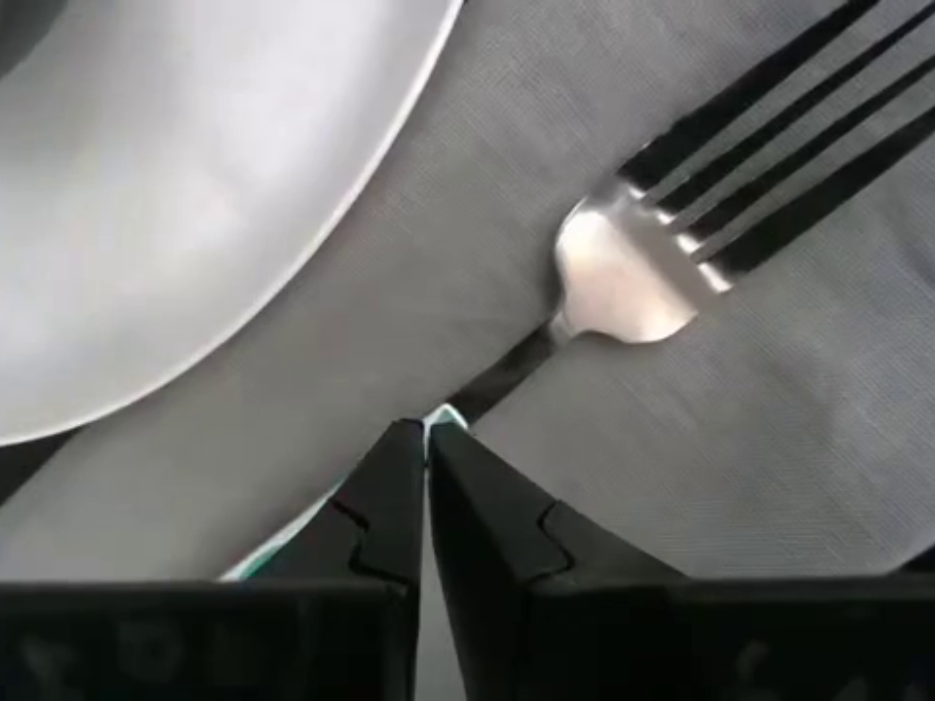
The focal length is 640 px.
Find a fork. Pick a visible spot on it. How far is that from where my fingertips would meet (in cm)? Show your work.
Where the fingertips would meet: pixel (438, 457), depth: about 10.9 cm
Fork: pixel (649, 265), depth: about 10.9 cm
Forward = object depth - fingertip depth = 10.9 - 10.9 = 0.0 cm
Right of the fingertips: about 3.6 cm
Down from the fingertips: about -3.3 cm
Straight-line distance = sqrt(forward^2 + right^2 + down^2) = sqrt(0.0^2 + 3.6^2 + (-3.3)^2) = 4.9 cm
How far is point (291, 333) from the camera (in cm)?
12.9
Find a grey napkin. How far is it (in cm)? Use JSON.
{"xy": [776, 444], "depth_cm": 11.2}
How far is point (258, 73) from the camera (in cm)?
12.2
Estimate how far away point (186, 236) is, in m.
0.13
